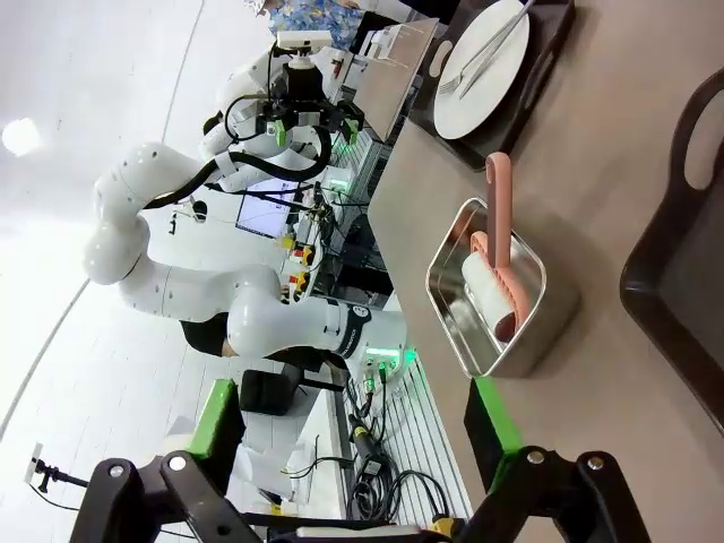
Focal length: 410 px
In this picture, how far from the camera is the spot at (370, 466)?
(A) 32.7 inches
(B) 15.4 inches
(A) 32.7 inches
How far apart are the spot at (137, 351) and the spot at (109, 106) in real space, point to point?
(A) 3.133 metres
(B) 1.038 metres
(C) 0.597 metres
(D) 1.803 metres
(A) 3.133 metres
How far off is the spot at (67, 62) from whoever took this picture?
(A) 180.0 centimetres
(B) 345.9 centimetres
(B) 345.9 centimetres
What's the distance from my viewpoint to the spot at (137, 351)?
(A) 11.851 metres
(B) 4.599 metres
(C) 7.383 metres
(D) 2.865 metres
(D) 2.865 metres
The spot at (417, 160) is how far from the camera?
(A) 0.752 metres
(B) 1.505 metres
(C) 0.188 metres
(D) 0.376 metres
(A) 0.752 metres
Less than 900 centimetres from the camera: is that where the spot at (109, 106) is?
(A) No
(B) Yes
(B) Yes
